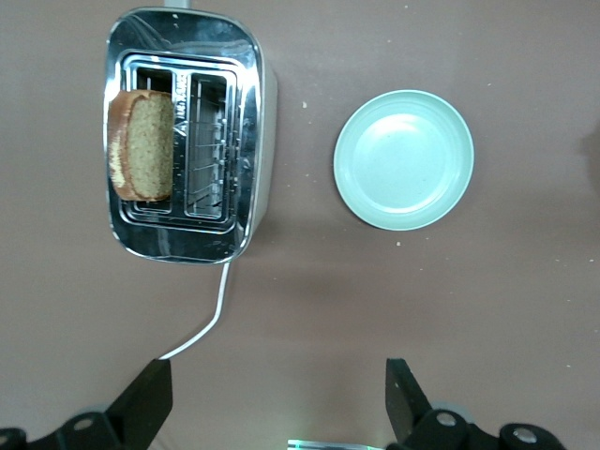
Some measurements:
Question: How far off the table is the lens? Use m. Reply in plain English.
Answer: The camera is at 0.547 m.

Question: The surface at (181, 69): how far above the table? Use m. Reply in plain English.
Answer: Its height is 0.183 m.

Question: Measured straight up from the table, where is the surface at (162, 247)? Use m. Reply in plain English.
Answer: It's 0.183 m up.

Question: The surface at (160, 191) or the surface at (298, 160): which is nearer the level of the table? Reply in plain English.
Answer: The surface at (298, 160) is lower.

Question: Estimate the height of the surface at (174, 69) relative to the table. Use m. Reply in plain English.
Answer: Its height is 0.183 m.

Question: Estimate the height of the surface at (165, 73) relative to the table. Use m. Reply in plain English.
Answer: It's 0.177 m up.

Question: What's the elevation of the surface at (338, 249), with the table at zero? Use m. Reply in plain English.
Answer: It's 0.000 m up.

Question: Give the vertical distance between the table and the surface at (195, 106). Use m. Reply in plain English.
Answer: It's 0.170 m up.

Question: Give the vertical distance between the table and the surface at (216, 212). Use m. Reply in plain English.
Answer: Its height is 0.176 m.

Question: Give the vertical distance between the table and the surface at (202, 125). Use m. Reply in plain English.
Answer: It's 0.154 m up.

